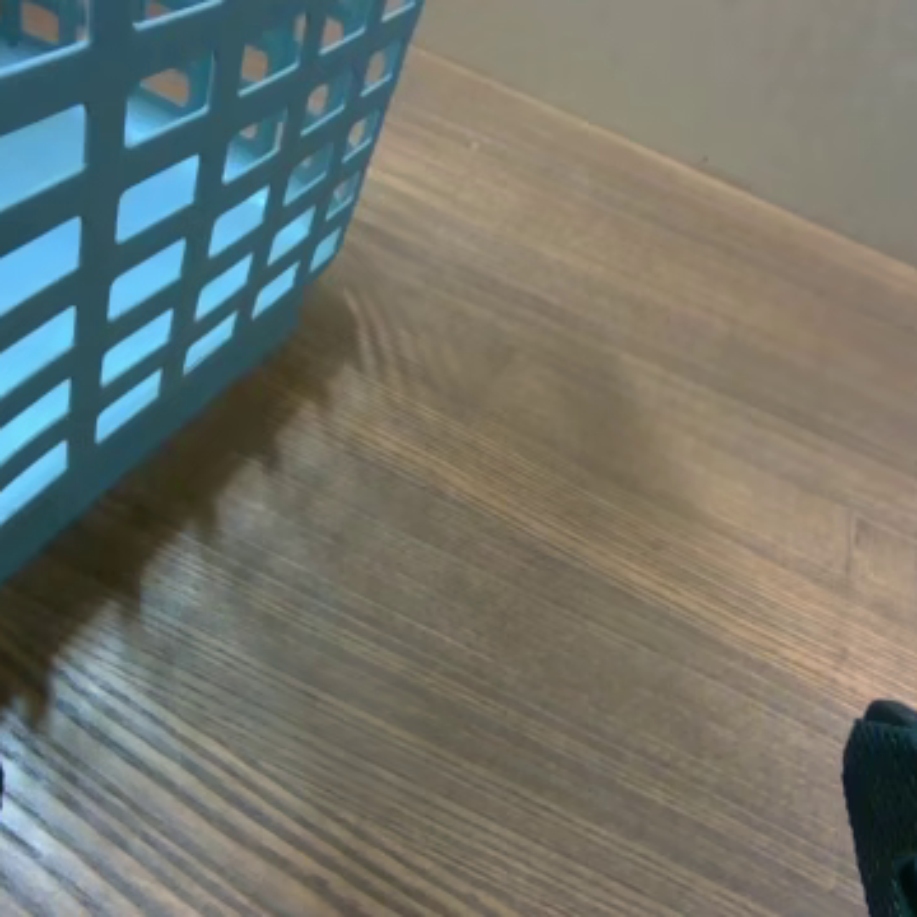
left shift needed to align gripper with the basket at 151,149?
yes

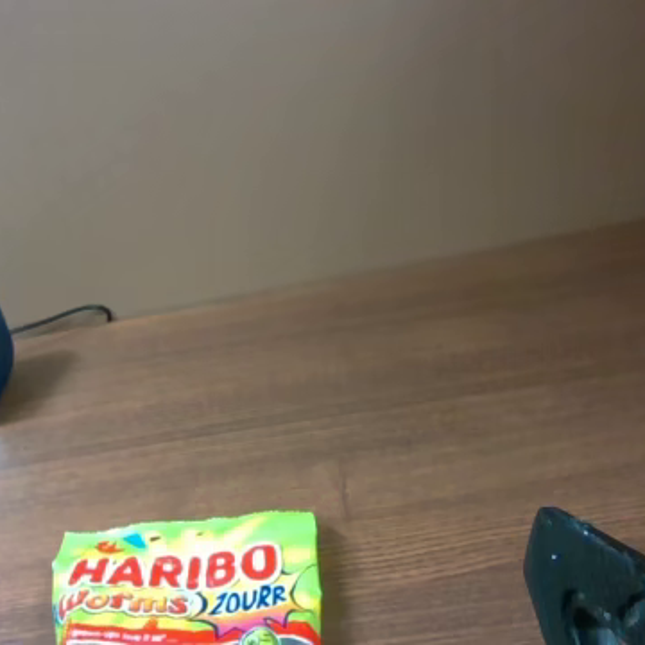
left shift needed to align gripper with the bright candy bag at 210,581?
yes

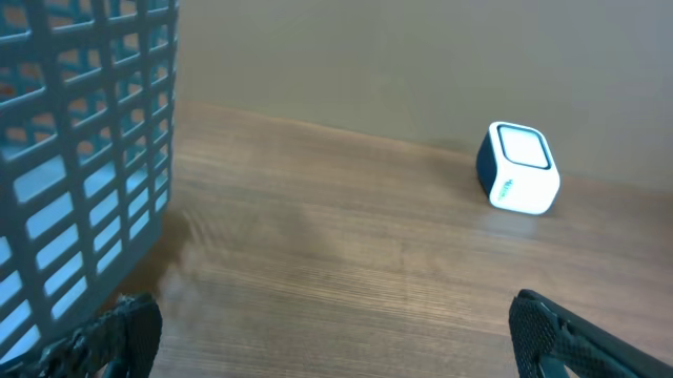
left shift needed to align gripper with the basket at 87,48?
yes

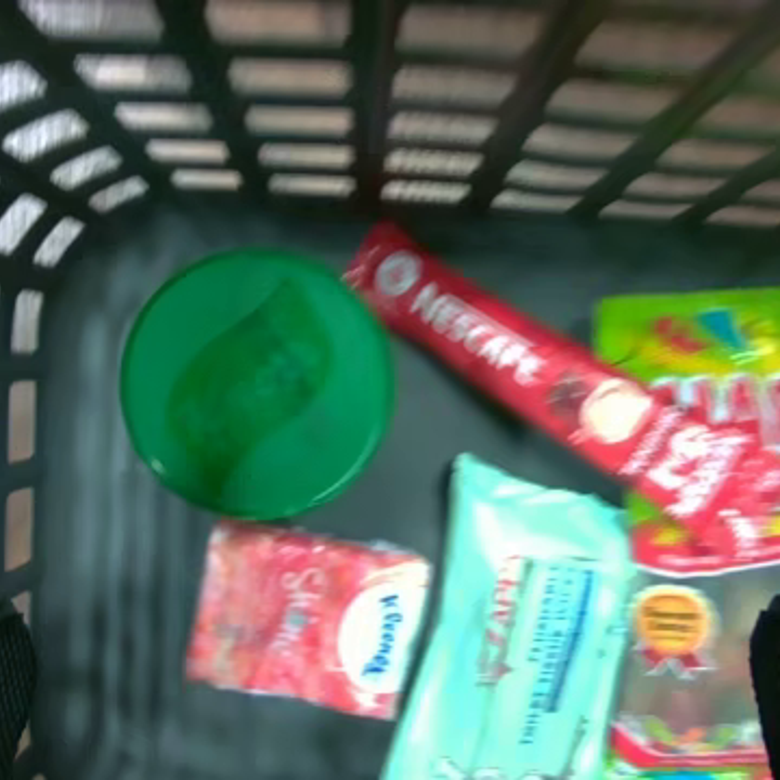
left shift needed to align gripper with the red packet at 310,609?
yes

